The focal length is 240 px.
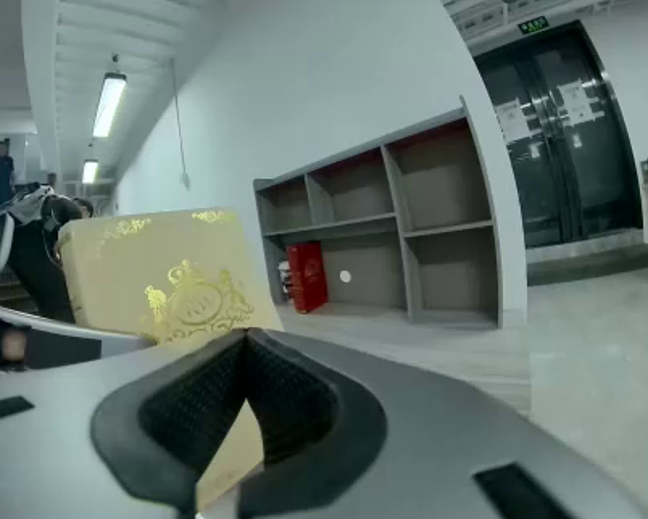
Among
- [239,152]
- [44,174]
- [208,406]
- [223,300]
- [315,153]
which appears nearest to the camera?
[208,406]

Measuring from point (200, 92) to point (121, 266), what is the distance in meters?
1.859

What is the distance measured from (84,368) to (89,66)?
2859mm

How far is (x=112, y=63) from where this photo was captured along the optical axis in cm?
120.6

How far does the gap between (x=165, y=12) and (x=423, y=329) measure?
2.542 m

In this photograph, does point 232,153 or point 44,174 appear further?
point 44,174

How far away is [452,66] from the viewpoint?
0.630 metres

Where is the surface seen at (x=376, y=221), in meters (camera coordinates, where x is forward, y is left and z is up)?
(0.894, -0.191, 0.132)

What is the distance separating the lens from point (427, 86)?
0.689 metres

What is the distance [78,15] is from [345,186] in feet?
7.676

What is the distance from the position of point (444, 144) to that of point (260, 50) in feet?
3.513

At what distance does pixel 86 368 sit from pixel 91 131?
3.872 meters

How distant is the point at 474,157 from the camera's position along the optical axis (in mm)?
671

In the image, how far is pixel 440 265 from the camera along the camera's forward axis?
0.822 m

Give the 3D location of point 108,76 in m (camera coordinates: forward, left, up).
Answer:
(1.052, 1.610, 1.392)

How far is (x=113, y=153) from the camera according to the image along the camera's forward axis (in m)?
2.686

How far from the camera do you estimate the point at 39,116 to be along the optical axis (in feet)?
3.694

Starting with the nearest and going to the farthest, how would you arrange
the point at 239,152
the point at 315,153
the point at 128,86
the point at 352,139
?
the point at 352,139 < the point at 315,153 < the point at 239,152 < the point at 128,86

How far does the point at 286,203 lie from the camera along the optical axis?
3.676 ft

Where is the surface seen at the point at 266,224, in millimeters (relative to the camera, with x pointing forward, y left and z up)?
(1097, 260, 156)

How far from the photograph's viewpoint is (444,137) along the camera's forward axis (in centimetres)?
70.3

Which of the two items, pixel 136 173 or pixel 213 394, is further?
pixel 136 173
